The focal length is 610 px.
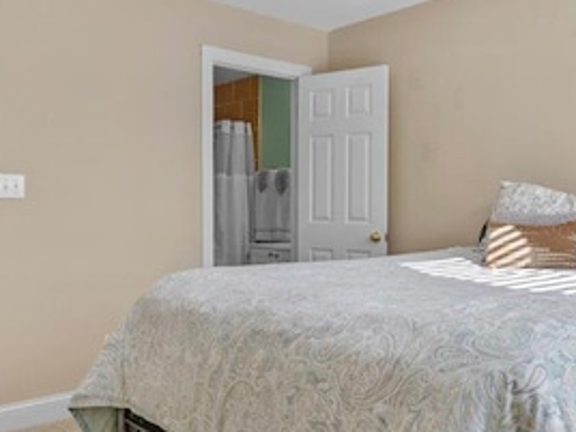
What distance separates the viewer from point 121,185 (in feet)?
12.0

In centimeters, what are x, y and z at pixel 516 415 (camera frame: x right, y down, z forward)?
(38, 33, 99)

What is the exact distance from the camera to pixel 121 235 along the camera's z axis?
3.67 m

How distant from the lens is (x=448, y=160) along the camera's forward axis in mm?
3733

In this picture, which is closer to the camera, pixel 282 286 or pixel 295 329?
pixel 295 329

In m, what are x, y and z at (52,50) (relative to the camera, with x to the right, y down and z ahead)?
(-1.23, -0.89, 3.39)

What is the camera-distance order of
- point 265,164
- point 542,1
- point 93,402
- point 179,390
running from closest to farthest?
point 179,390
point 93,402
point 542,1
point 265,164

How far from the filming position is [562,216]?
252 centimetres

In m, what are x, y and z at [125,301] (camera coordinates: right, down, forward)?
(-0.92, 0.50, 3.70)

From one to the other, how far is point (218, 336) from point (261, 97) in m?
5.17

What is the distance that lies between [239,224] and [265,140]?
106 centimetres

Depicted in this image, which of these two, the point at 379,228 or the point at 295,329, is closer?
the point at 295,329

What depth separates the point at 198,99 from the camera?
154 inches

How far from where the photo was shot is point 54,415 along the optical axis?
11.3ft

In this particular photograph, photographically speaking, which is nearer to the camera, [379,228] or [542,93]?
[542,93]

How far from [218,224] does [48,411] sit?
2.70 m

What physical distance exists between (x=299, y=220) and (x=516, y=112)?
5.75 feet

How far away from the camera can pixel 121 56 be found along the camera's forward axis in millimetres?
3629

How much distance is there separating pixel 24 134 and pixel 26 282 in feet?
2.53

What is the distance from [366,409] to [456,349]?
22 centimetres

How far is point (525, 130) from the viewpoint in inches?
130

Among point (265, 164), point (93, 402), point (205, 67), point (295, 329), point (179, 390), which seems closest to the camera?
point (295, 329)

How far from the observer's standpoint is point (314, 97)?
4330 millimetres
